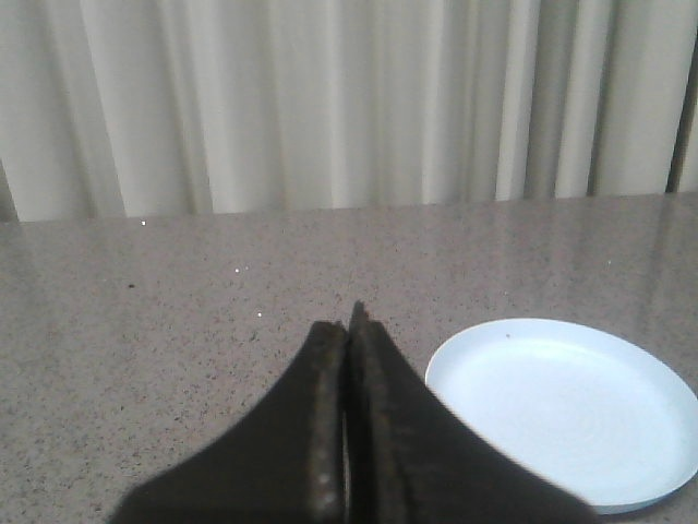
> Report the depth value at point column 261, row 132.
A: 475 mm
B: 743 mm
B
> how far away is point column 29, row 255 from the camera in this shot
A: 678 mm
B: 413 mm
C: 251 mm
D: 153 mm
A
> For the log: distance between point column 261, row 132 and point column 197, row 481?
A: 1463 mm
B: 711 mm
B
> what depth is point column 453, row 461 at
A: 17 mm
B: 8 mm
C: 34 mm
D: 68 mm
D
> From the camera's point of view, how much farther is point column 275, row 234 than point column 197, row 481?
A: 160 mm
B: 320 mm
C: 641 mm
C
> Going by depth from the camera, is point column 83, row 269 the nearer one relative to point column 477, row 344?
A: No
B: Yes
A
> Taking depth into account, what's the distance between point column 29, row 255 and point column 477, row 344?
A: 561 mm
B: 921 mm
A
